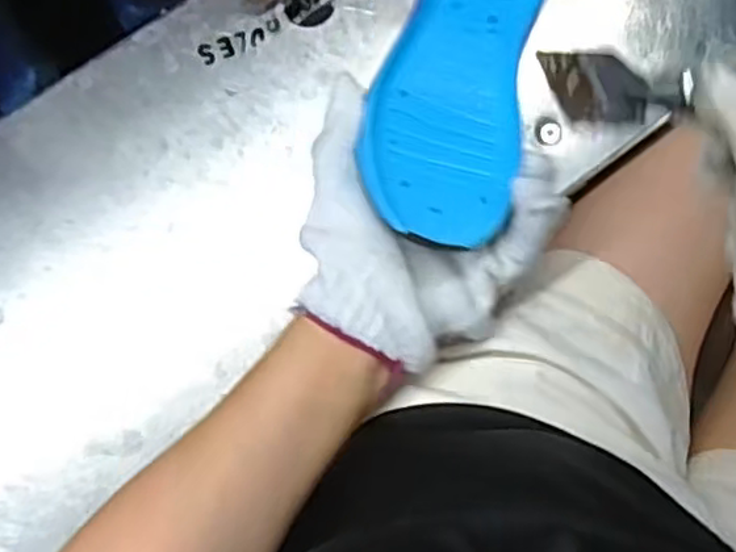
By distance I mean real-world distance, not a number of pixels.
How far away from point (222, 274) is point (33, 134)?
0.462 ft

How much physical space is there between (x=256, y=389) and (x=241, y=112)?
193mm

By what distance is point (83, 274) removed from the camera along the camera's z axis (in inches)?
20.99

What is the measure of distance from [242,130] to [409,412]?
205mm

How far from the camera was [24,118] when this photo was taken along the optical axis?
1.784 ft

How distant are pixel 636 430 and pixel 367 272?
0.188m

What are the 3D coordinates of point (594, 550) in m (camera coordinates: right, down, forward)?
(0.087, 0.104, 0.309)

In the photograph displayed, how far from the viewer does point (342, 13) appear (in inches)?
20.99

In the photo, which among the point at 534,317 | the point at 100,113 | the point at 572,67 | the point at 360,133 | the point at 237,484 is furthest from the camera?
the point at 100,113

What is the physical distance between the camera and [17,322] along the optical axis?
0.540 m

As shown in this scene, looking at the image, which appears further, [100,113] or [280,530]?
[100,113]

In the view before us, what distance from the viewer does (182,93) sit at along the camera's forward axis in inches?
21.03

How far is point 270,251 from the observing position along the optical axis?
0.531 metres

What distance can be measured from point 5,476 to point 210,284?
158mm

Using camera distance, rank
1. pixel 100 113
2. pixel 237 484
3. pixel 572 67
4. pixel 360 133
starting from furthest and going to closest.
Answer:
pixel 100 113, pixel 360 133, pixel 237 484, pixel 572 67

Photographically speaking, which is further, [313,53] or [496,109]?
[313,53]

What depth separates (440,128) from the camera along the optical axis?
1.482 feet

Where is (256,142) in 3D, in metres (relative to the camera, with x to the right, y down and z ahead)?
(-0.066, -0.084, 0.530)

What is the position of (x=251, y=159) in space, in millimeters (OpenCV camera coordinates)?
(-69, -73, 529)

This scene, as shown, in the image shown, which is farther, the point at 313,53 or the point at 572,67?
the point at 313,53

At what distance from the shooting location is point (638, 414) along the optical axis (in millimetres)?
470

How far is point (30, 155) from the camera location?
0.538 m

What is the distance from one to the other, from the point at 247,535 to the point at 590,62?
0.851 ft
